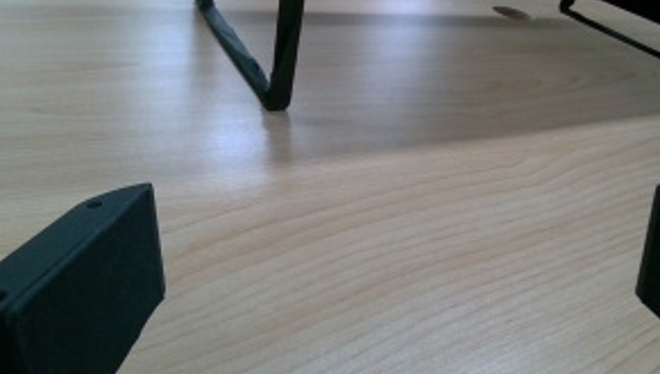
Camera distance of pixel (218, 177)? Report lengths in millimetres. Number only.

236

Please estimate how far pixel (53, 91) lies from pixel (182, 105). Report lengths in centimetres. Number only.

7.0

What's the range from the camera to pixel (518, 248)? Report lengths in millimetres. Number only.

224

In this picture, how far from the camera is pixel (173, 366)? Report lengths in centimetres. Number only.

15.8

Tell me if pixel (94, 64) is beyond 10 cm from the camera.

Yes

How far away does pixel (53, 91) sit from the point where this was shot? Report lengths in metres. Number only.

0.278

